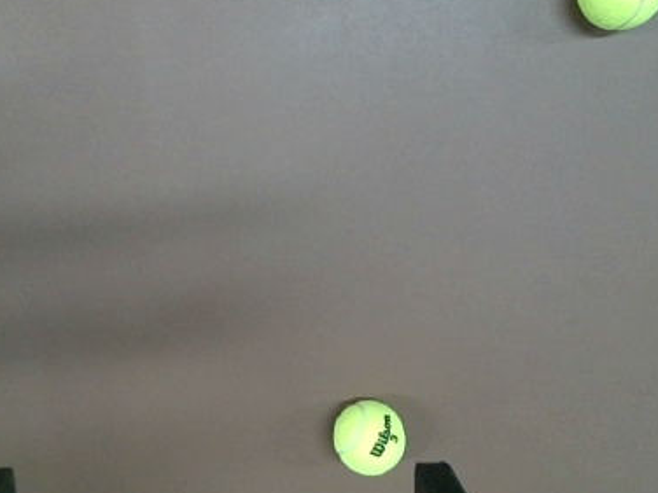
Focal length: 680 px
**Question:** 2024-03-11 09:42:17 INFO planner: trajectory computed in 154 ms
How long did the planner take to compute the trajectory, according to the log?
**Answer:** The log says it took 154 ms.

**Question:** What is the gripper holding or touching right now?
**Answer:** Nothing, as far as I can see.

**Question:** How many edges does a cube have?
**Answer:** Twelve edges.

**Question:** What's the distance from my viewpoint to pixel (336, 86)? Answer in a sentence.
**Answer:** In this image, the depth of pixel (336, 86) is roughly 611 millimetres.

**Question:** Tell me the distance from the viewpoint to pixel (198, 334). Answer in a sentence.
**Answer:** The image puts pixel (198, 334) at a depth of 660 millimetres.

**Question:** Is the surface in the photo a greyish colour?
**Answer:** Yes, it's greyish.

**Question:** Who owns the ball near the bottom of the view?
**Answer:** Can't tell from the photo.

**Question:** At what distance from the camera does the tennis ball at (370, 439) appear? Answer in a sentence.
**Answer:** Relative to the camera, the tennis ball at (370, 439) sits at a depth of 642 millimetres.

